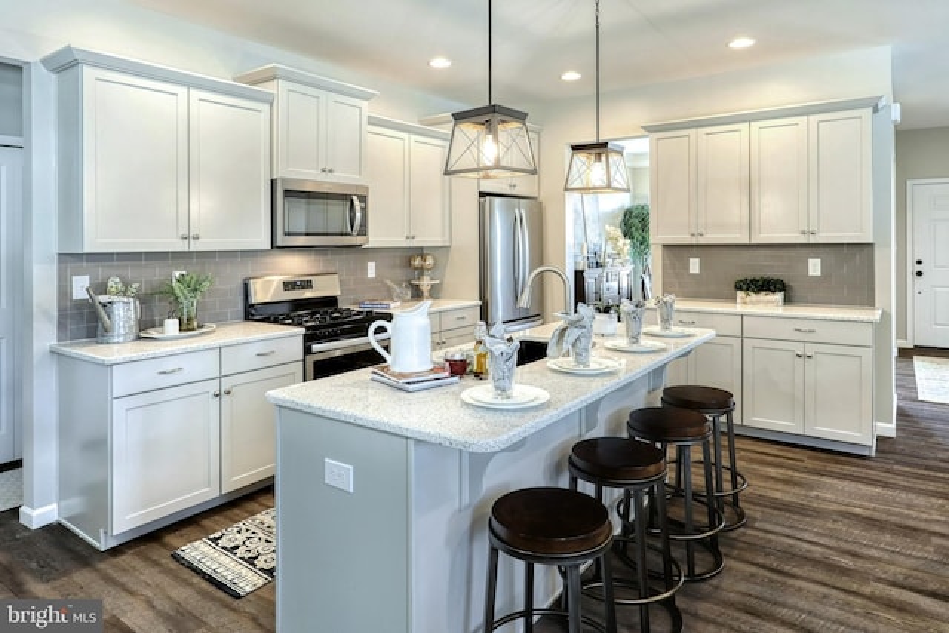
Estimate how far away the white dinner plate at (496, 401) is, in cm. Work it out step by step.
Opposite edges: (459, 396), (550, 396)
Actual span ≈ 28.6 cm
Span in pixels = 550 - 459 = 91 px
Focal length ≈ 630 px
Depth = focal length * actual span / span in pixels = 630 * 28.6 / 91 = 198.0 cm
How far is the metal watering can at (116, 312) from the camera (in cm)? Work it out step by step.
Opposite edges: (87, 287), (135, 340)
Actual span ≈ 36.1 cm
Span in pixels = sqrt((135 - 87)^2 + (340 - 287)^2) = 72 px
Depth = focal length * actual span / span in pixels = 630 * 36.1 / 72 = 315.9 cm
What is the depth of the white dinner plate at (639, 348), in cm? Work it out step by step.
Opposite edges: (603, 346), (666, 348)
Actual span ≈ 29.8 cm
Span in pixels = sqrt((666 - 603)^2 + (348 - 346)^2) = 63 px
Depth = focal length * actual span / span in pixels = 630 * 29.8 / 63 = 298.0 cm
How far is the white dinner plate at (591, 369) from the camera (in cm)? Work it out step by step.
Opposite edges: (547, 366), (623, 366)
Actual span ≈ 30.8 cm
Span in pixels = 623 - 547 = 76 px
Depth = focal length * actual span / span in pixels = 630 * 30.8 / 76 = 255.3 cm
